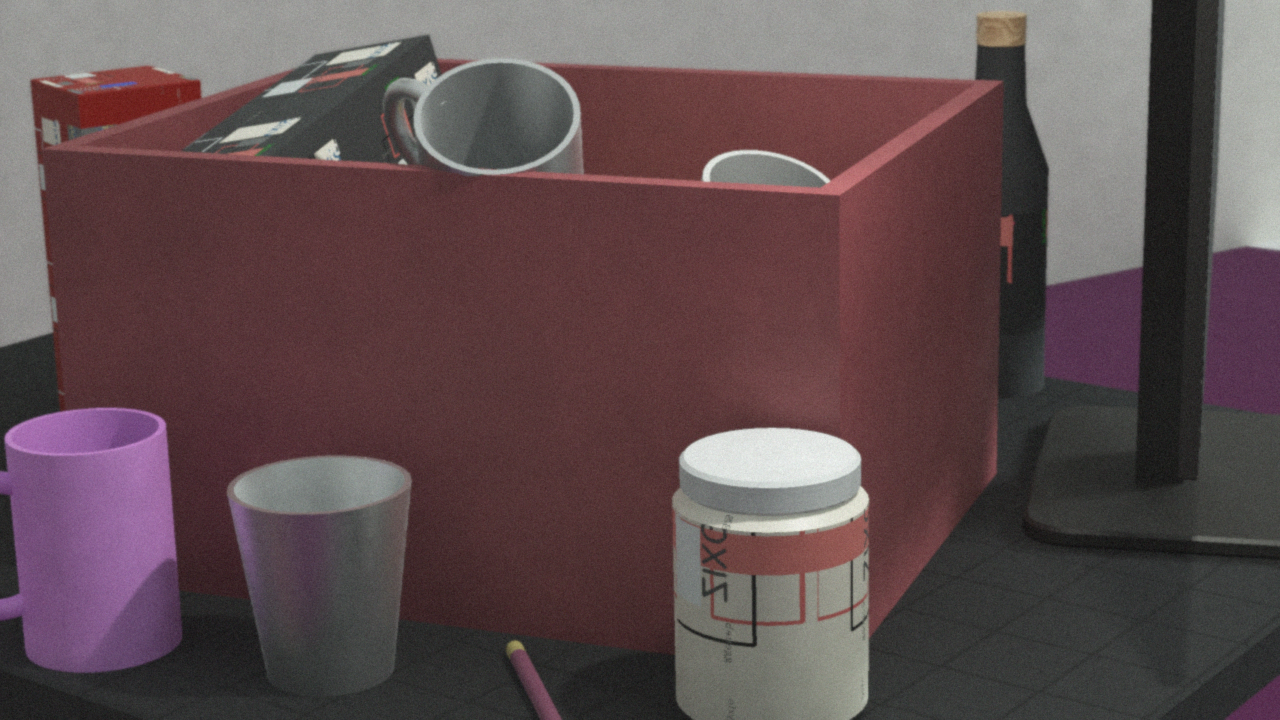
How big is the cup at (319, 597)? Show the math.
Real size: about 11.2 cm
Edges: (319, 456), (319, 695)
Size in the image = 695 - 456 = 239 px
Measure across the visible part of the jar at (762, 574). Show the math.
Real size: about 8.1 cm
Edges: (674, 574), (868, 574)
Size in the image = 868 - 674 = 194 px
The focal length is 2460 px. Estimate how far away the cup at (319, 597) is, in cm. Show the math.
Distance = focal length * real size / size in the image = 2460 * 11.2 / 239 = 115.3 cm
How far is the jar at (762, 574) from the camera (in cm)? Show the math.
Distance = focal length * real size / size in the image = 2460 * 8.1 / 194 = 102.7 cm
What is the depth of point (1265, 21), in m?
5.641
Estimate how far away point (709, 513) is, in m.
1.016
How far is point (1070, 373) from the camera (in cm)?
478.7
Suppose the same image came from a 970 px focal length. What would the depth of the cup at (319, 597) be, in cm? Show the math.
Distance = focal length * real size / size in the image = 970 * 11.2 / 239 = 45.5 cm
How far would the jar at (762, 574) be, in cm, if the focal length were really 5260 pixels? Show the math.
Distance = focal length * real size / size in the image = 5260 * 8.1 / 194 = 219.6 cm
